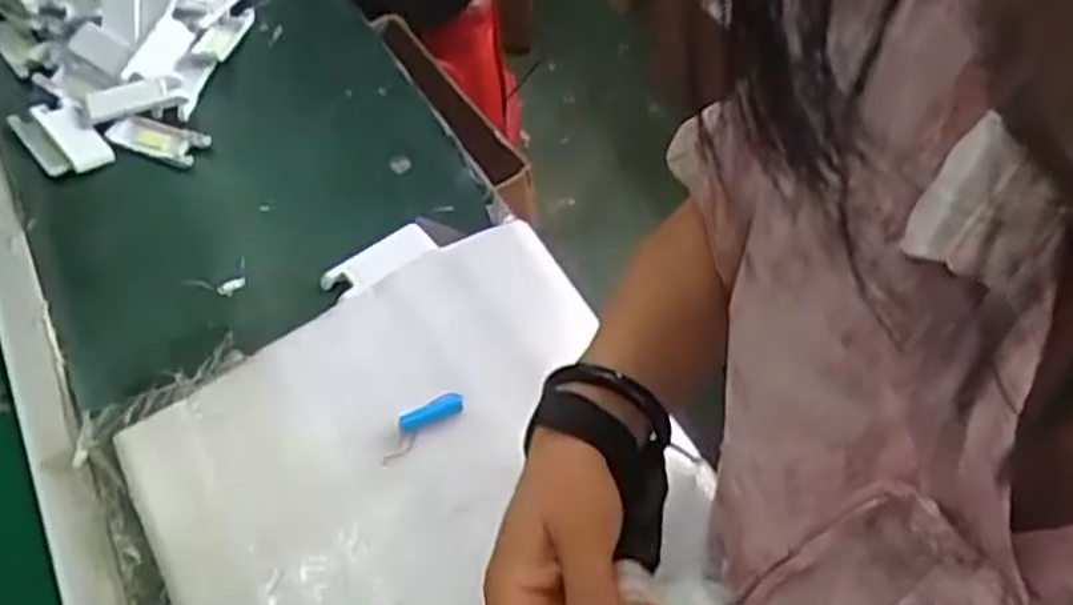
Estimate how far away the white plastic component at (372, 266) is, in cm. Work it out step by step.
Edges: (324, 290), (426, 232)
Real span ≈ 10.6 cm
Apparent span = √((426 - 324)² + (290 - 232)²) = 117 px
Focal length ≈ 830 px
Distance = focal length · real span / apparent span = 830 · 10.6 / 117 = 75.2 cm
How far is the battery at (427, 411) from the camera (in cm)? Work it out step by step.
Edges: (399, 427), (463, 398)
Real span ≈ 5.5 cm
Apparent span = √((463 - 399)² + (427 - 398)²) = 70 px
Distance = focal length · real span / apparent span = 830 · 5.5 / 70 = 65.2 cm
